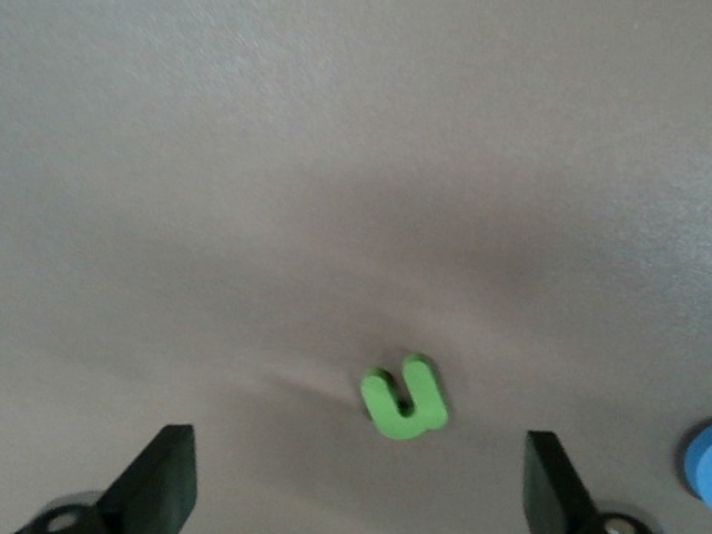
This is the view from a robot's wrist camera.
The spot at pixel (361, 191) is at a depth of 7.5 in.
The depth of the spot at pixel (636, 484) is 8.0 in.
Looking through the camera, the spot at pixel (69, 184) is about 7.7 in away.
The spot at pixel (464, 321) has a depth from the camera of 7.7 in.
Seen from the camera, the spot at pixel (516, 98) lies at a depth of 7.1 in.
